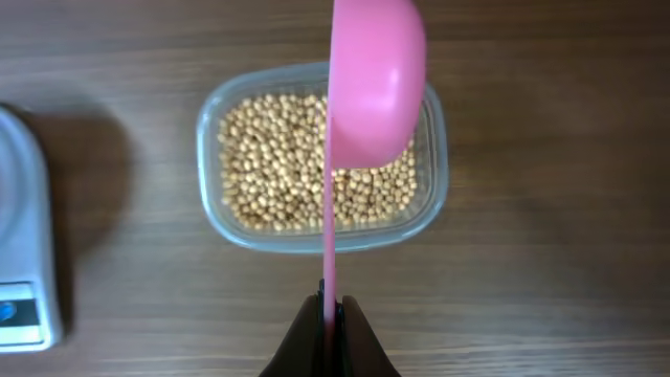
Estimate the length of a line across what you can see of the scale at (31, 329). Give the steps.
Actual span: about 18.1 cm
Opposite edges: (31, 135), (31, 351)
Span in the image = 351 - 135 = 216 px
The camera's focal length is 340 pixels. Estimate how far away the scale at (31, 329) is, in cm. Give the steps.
Depth = focal length * actual span / span in the image = 340 * 18.1 / 216 = 28.5 cm
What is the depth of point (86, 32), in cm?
29.9
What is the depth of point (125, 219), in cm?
29.5
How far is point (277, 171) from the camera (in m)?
0.234
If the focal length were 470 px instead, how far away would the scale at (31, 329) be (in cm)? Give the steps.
Depth = focal length * actual span / span in the image = 470 * 18.1 / 216 = 39.4 cm
